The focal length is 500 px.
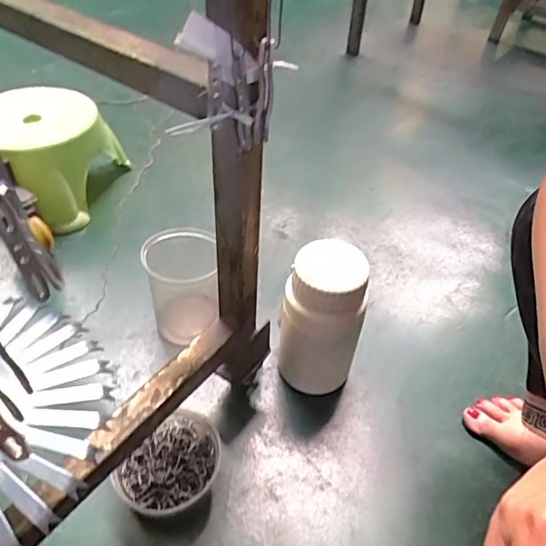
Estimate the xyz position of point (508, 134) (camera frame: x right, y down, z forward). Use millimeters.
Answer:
(534, -314, 1137)

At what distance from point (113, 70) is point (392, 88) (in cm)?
109.8

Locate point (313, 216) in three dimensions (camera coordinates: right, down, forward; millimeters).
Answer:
(74, -103, 914)

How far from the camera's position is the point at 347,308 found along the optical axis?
0.55 metres

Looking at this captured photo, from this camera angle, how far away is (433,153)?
109.5cm

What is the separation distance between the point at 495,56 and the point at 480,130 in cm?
45.7

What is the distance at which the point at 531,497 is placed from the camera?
0.19m

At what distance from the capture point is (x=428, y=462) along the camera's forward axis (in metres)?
0.60

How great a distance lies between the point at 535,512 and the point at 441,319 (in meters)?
0.62

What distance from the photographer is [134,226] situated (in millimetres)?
897

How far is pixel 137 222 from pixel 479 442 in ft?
2.11

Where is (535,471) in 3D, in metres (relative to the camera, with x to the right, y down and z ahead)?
(0.112, 0.085, 0.215)

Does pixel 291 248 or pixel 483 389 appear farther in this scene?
pixel 291 248

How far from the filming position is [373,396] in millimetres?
669

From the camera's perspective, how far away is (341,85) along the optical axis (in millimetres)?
1277

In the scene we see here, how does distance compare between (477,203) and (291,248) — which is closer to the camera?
(291,248)

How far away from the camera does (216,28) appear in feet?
0.94

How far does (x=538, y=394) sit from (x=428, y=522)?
7.22 inches

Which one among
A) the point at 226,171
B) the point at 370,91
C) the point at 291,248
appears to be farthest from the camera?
the point at 370,91

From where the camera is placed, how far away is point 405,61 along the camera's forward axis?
4.669 ft

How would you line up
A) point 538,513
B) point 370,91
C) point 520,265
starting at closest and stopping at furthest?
point 538,513, point 520,265, point 370,91

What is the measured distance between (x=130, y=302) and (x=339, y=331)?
33.6cm
